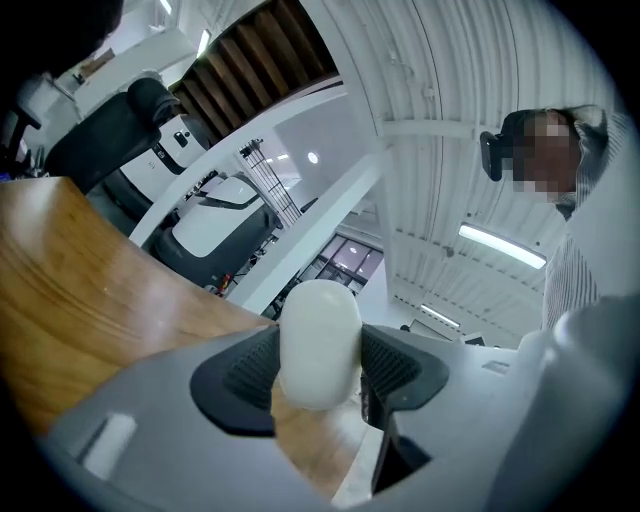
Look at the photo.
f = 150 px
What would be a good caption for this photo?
A gripper with black ridged fingers holds a smooth white object near a wooden surface.
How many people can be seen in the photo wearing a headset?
There is one person wearing a headset.
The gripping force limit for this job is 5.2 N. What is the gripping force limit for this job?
The gripping force limit is 5.2 N.
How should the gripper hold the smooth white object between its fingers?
Gently but firmly, by its sides.
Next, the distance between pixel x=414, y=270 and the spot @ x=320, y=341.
Somewhere around 13.1ft.
